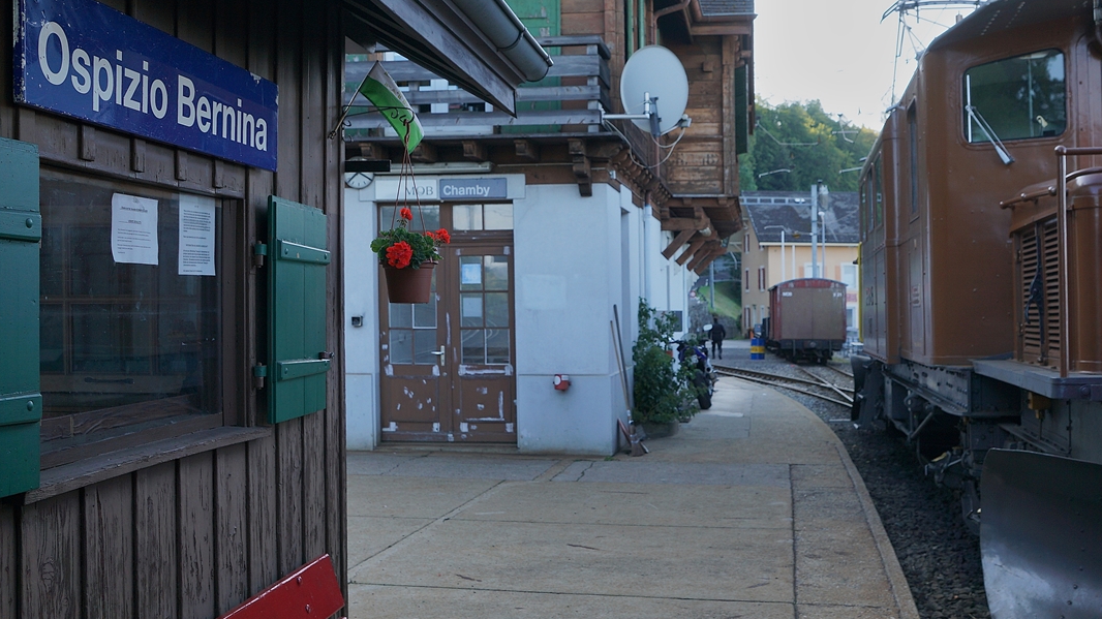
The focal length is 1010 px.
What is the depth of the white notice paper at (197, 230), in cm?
335.0
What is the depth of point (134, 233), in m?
3.02
